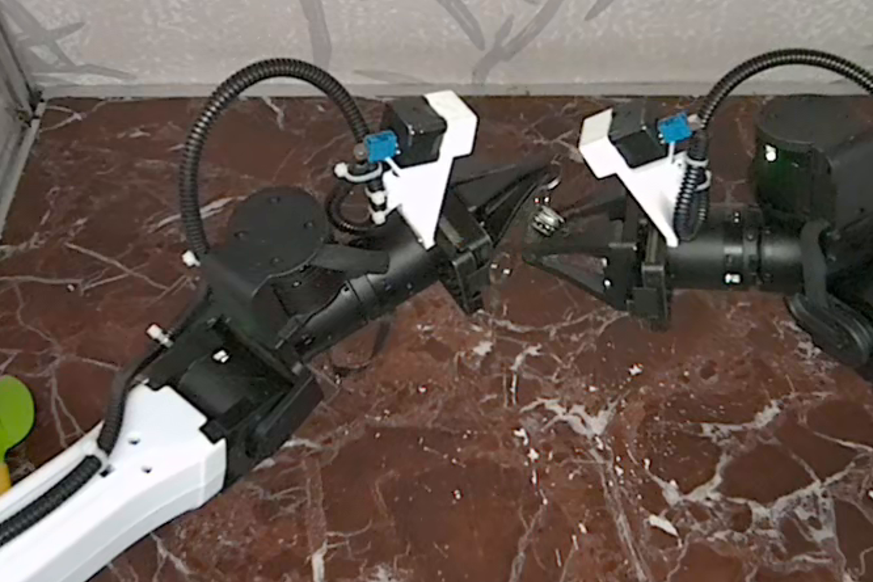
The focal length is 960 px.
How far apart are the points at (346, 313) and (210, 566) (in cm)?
41.0
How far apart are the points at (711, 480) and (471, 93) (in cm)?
57.0
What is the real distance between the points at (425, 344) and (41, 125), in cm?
58.3
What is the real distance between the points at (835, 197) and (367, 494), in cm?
54.8
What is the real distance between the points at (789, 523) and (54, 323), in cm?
76.6
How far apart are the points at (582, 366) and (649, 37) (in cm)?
44.9
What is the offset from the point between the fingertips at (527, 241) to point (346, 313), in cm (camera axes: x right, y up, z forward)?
-11.8, -3.8, -8.6
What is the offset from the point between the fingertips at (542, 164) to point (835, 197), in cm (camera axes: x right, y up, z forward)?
15.4, -2.0, -10.4
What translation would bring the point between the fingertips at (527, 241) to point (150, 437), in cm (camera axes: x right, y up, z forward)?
-21.8, -9.5, -15.4
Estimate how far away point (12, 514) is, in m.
0.465
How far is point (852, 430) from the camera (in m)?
0.949
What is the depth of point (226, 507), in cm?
89.8
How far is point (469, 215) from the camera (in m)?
0.600
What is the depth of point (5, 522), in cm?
46.1
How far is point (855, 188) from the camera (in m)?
0.548
